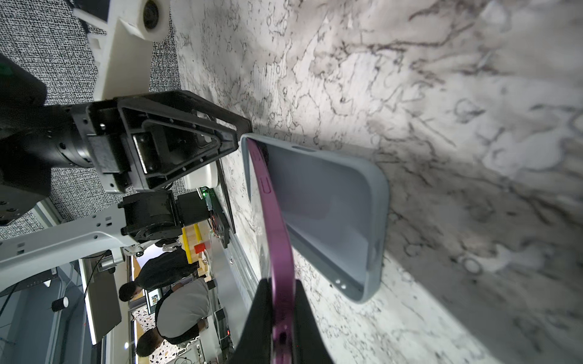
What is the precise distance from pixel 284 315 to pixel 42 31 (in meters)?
0.673

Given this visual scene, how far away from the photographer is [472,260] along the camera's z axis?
0.226 feet

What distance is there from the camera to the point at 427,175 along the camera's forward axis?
0.075m

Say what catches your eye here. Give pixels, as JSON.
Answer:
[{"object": "phone case", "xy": [331, 214]}]

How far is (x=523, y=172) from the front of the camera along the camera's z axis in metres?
0.055

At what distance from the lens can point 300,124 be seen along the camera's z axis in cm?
13.4

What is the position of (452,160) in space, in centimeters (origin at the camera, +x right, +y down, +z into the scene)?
(5.7, -0.5, 6.8)

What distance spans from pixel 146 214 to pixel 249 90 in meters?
0.301

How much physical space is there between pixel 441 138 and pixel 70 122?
0.829 feet

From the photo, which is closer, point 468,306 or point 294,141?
point 468,306

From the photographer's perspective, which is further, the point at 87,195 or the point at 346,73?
the point at 87,195

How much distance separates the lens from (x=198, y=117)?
15.6cm

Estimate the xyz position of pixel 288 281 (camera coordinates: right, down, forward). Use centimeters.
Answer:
(0.2, 3.3, 6.8)

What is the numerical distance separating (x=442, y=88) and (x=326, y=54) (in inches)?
2.24

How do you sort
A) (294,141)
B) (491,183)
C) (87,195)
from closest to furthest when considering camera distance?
(491,183) → (294,141) → (87,195)

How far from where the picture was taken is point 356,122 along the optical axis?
97 millimetres

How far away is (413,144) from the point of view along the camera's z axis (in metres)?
0.078

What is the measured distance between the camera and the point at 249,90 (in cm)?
18.9
